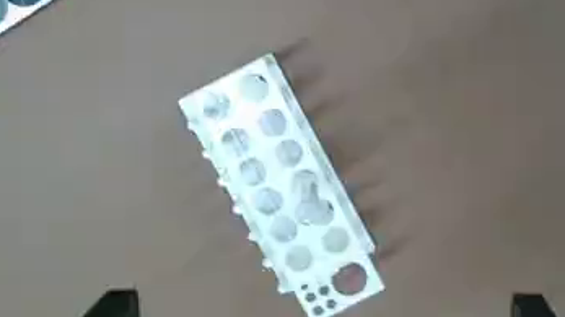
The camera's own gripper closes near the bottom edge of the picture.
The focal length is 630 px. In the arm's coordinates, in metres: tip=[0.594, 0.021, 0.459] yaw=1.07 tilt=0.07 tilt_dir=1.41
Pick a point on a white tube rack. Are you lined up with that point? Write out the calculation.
White tube rack: pixel (280, 189)
Going straight down, the gripper lands at: (329, 102)
Gap right in the picture ≈ -0.040 m
Gap up in the picture ≈ -0.062 m
Picture right, in the arm's axes = (cos(yaw), sin(yaw)) = (cos(1.07), sin(1.07)) = (0.480, 0.877)
Picture up, in the arm's axes = (-sin(yaw), cos(yaw)) = (-0.877, 0.480)
Move = gap right × picture right + gap up × picture up = -0.040 × (0.480, 0.877) + (-0.062) × (-0.877, 0.480) = (0.035, -0.065) m
New position = tip + move = (0.594, 0.021) + (0.035, -0.065) = (0.629, -0.044) m
Distance to move = √(0.035² + (-0.065)²) = 0.074 m
Lined up (within 0.02 m)? 0.074 ≥ 0.02, so no
